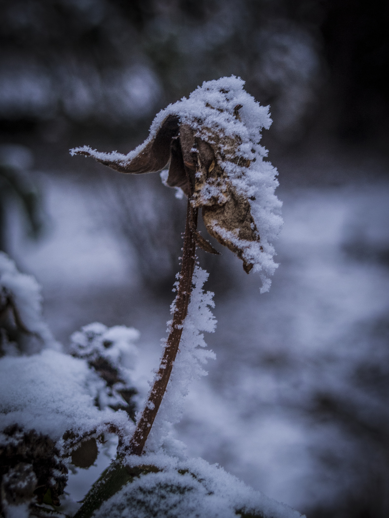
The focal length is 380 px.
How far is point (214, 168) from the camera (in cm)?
8.1
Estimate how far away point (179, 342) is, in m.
0.09
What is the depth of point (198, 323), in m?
0.10
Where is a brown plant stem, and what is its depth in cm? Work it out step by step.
Pixel: (171, 338)
Edge pixels: (140, 454), (196, 210)
Size in the image = √((196 - 140)² + (454 - 210)²) = 250 px
Physical size ≈ 6.0 cm
Distance from the camera = focal length × physical size / size in the image = 380 × 6.0 / 250 = 9.1 cm
